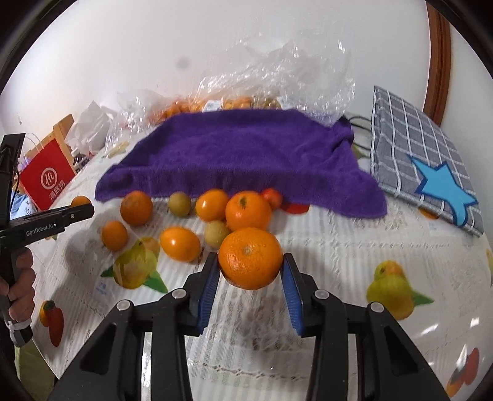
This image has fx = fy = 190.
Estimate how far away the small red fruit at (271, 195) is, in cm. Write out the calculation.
Physical span ~ 2.2 cm
Opposite edges: (266, 189), (280, 206)
Span in pixels = sqrt((280 - 266)**2 + (206 - 189)**2) = 22 px
Depth = focal length * physical span / span in pixels = 190 * 2.2 / 22 = 19.0 cm
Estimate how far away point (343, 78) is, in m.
0.246
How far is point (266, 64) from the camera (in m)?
0.362
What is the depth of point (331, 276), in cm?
14.4
